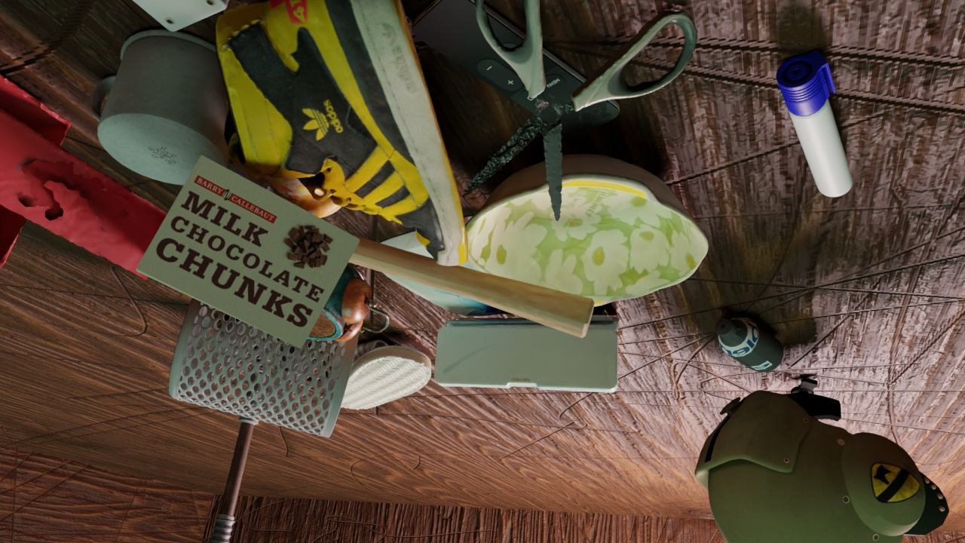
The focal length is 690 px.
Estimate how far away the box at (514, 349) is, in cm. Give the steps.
Edges: (436, 347), (618, 354)
Physical span parallel to the image plane ≈ 20.2 cm
Apparent span = √((618 - 436)² + (354 - 347)²) = 182 px
Distance = focal length · physical span / apparent span = 690 · 20.2 / 182 = 76.6 cm
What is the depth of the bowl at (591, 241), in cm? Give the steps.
Edges: (490, 195), (704, 258)
Physical span parallel to the image plane ≈ 18.0 cm
Apparent span = √((704 - 490)² + (258 - 195)²) = 223 px
Distance = focal length · physical span / apparent span = 690 · 18.0 / 223 = 55.7 cm
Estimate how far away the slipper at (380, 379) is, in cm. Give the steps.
Edges: (349, 375), (431, 374)
Physical span parallel to the image plane ≈ 12.1 cm
Apparent span = √((431 - 349)² + (375 - 374)²) = 82 px
Distance = focal length · physical span / apparent span = 690 · 12.1 / 82 = 101.8 cm
